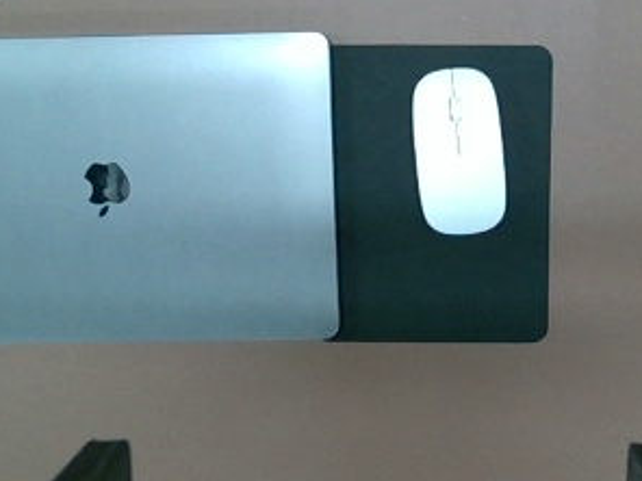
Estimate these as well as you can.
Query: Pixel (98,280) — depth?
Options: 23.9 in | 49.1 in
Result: 23.9 in
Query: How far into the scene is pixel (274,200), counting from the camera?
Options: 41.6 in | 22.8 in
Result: 22.8 in
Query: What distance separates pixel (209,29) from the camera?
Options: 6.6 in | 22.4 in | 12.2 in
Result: 22.4 in
